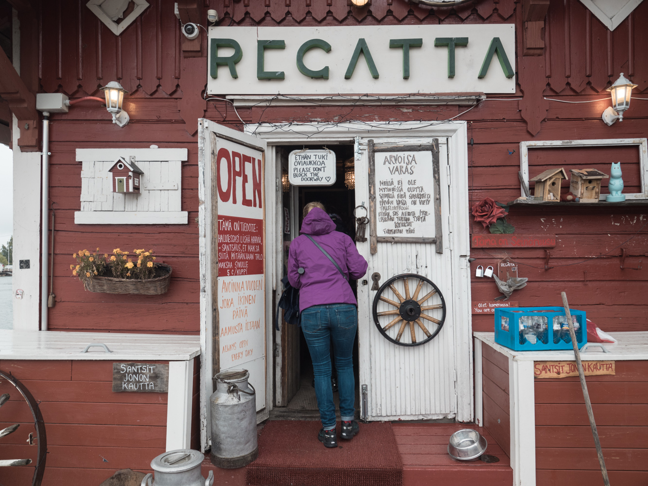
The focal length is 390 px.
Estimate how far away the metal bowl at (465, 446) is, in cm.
285.9
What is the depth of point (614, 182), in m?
3.377
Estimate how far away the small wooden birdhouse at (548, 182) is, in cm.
338.7
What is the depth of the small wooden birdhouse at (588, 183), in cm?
338.1
